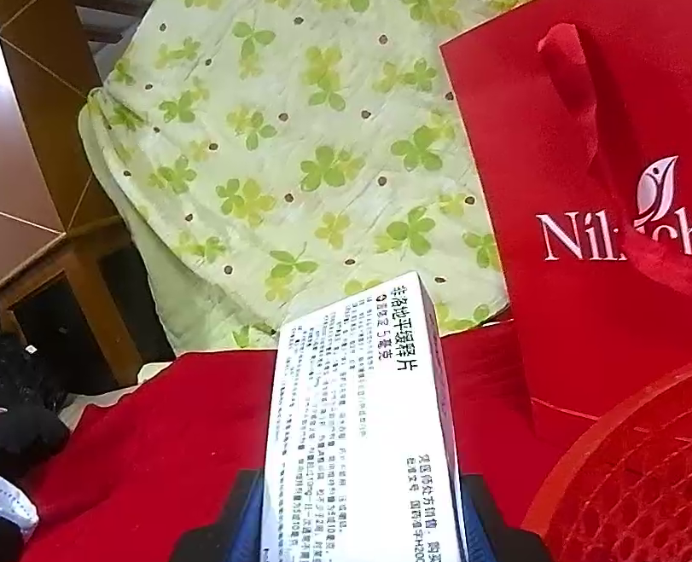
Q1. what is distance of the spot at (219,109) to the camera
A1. 112.5 centimetres

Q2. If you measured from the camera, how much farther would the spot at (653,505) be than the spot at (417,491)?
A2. 9.6 centimetres

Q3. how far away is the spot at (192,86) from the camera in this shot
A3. 113.7 centimetres

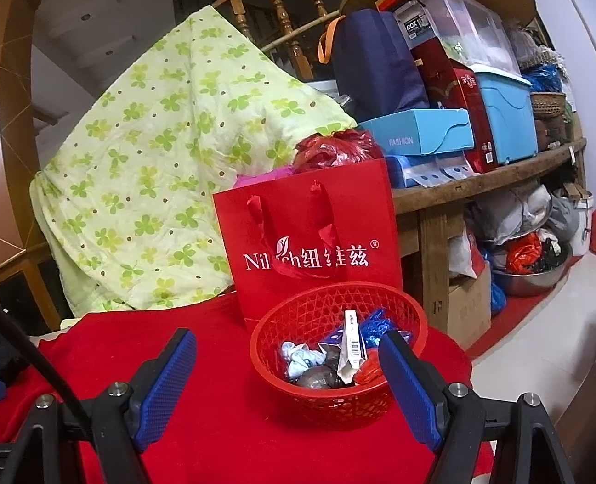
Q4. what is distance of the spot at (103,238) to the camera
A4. 103.8 centimetres

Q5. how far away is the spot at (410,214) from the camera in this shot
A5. 61.7 centimetres

